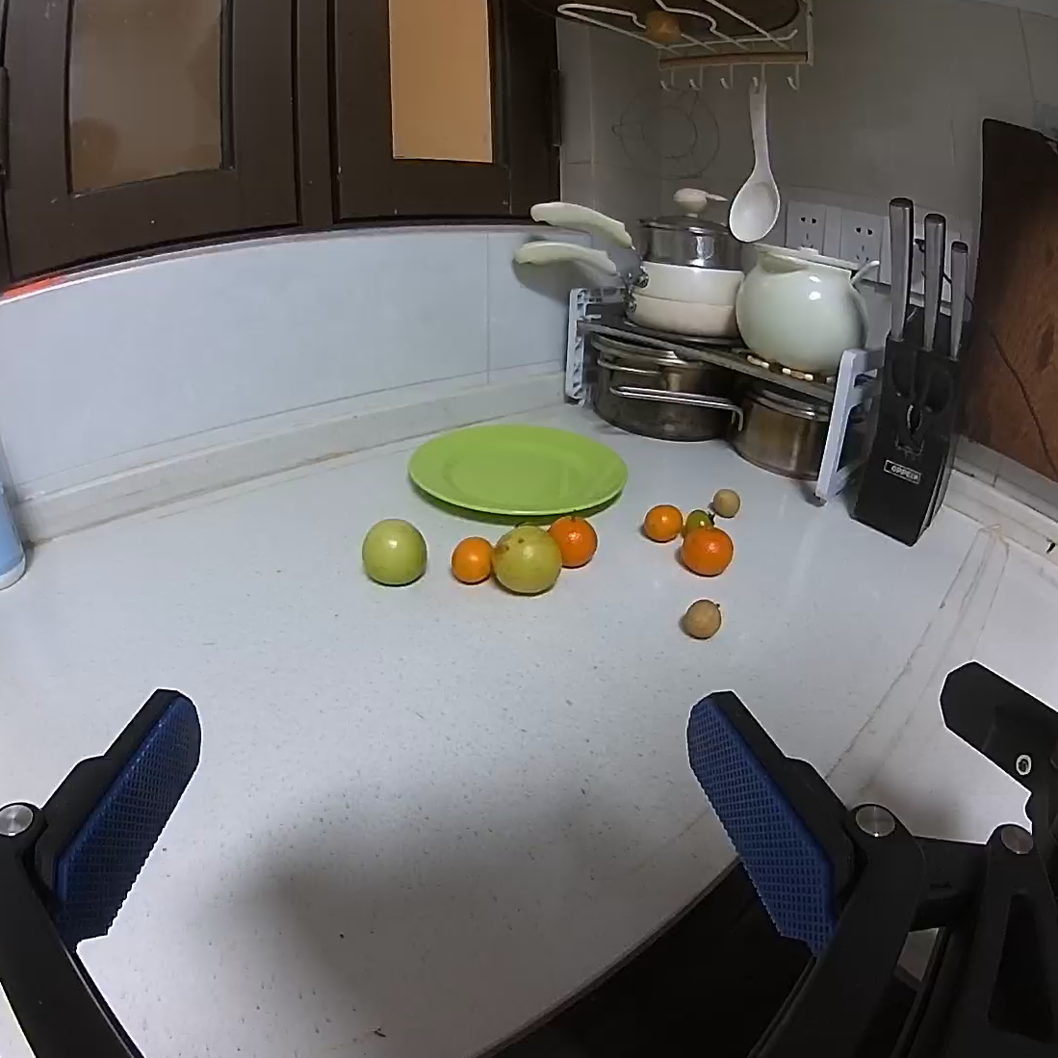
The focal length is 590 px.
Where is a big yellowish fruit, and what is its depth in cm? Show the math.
Pixel: (528, 561)
Endpoints: (527, 525), (527, 594)
Size in pixels = 594 - 525 = 69 px
Actual size: about 5.0 cm
Depth = focal length * actual size / size in pixels = 590 * 5.0 / 69 = 42.8 cm
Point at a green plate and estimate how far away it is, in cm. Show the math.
Pixel: (501, 470)
Endpoints: (408, 470), (626, 470)
Size in pixels = 626 - 408 = 218 px
Actual size: about 22.4 cm
Depth = focal length * actual size / size in pixels = 590 * 22.4 / 218 = 60.6 cm
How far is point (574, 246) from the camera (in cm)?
67.4
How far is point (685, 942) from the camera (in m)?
0.21
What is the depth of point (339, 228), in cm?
64.5
